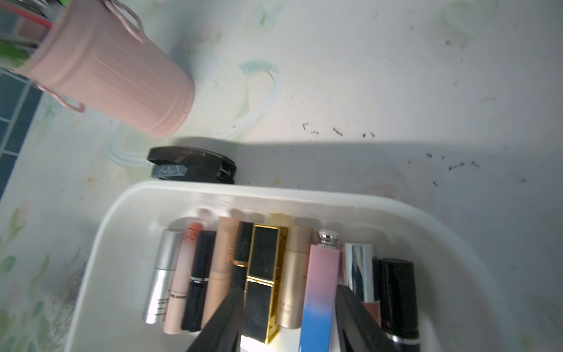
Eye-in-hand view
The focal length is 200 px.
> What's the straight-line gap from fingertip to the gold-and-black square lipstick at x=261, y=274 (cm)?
4.5 cm.
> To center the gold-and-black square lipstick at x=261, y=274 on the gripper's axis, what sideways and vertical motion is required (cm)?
Left 1.6 cm, down 2.7 cm.
